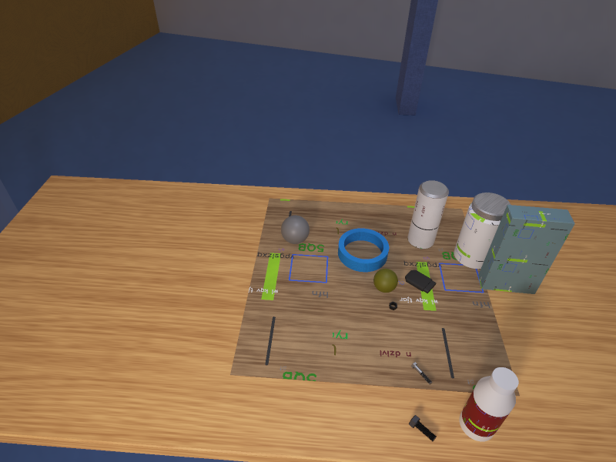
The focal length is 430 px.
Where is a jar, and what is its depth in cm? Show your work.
Location: (480, 229)
Edge pixels: (462, 264), (494, 194)
Size in the image = sqrt((494 - 462)^2 + (264 - 194)^2) = 77 px
Physical size ≈ 14.2 cm
Distance from the camera = focal length * physical size / size in the image = 430 * 14.2 / 77 = 79.3 cm
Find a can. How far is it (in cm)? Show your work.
Location: (427, 214)
Edge pixels: (419, 248), (436, 181)
Size in the image = sqrt((436 - 419)^2 + (248 - 181)^2) = 69 px
Physical size ≈ 13.8 cm
Distance from the camera = focal length * physical size / size in the image = 430 * 13.8 / 69 = 86.0 cm
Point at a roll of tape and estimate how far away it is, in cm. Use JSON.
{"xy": [363, 262], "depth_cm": 79.5}
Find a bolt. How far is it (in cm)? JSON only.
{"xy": [421, 427], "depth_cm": 58.6}
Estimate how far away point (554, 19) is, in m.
3.356
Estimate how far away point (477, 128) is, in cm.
301.8
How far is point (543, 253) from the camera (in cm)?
71.0
